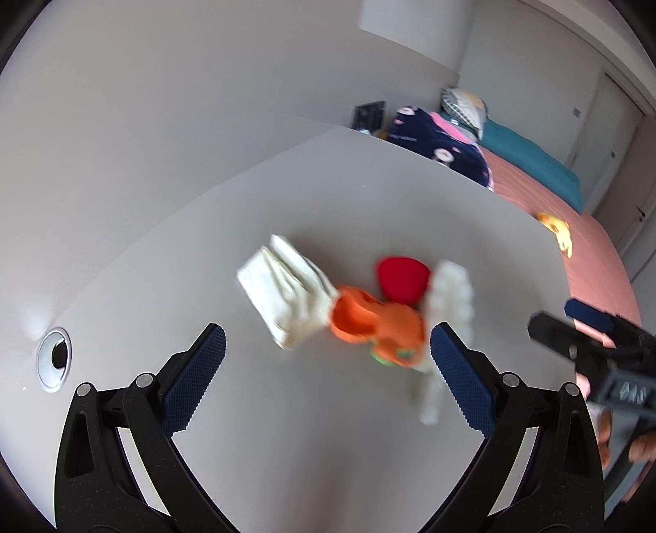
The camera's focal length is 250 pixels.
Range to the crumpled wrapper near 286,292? Close to 17.1 cm.
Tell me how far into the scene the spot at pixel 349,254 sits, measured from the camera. I'd say 23.4 cm.
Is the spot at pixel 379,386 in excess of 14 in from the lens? no
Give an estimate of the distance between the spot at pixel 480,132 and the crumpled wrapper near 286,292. Roughly 189.4 cm in a straight line.
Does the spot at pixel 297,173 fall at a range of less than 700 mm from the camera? yes
